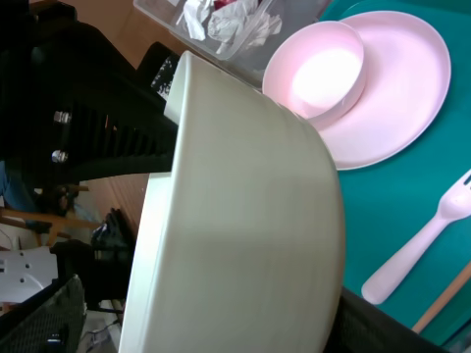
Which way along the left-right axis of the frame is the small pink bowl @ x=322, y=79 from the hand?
right

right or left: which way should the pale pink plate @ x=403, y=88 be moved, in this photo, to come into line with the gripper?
left

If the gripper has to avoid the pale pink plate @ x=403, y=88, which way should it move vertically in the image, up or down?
down

